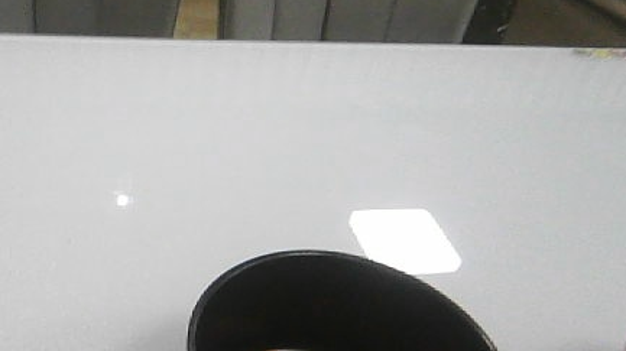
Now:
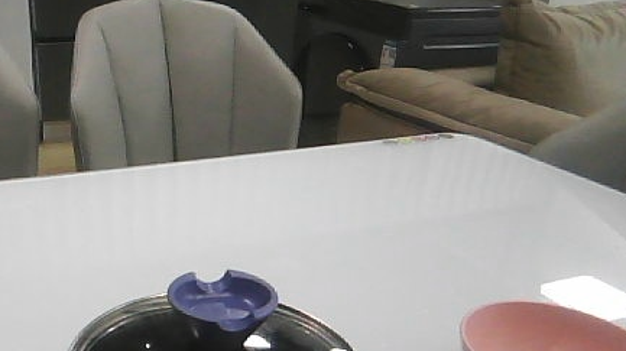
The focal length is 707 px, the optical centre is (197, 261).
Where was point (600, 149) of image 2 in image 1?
out of view
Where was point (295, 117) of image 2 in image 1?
out of view
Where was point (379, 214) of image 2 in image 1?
[552, 148]
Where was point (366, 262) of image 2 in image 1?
[526, 208]
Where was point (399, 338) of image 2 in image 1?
[548, 315]
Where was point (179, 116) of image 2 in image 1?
out of view
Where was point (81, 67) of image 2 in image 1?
out of view
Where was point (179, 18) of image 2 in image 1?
out of view
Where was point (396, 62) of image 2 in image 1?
out of view
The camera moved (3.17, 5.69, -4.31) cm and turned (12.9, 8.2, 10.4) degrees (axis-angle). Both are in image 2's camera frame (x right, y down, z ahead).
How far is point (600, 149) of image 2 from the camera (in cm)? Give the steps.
Match in image 1: out of view, so can't triangulate
Estimated depth ≈ 104.1 cm
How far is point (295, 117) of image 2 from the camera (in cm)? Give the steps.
Match in image 1: out of view, so can't triangulate
Estimated depth ≈ 136.2 cm
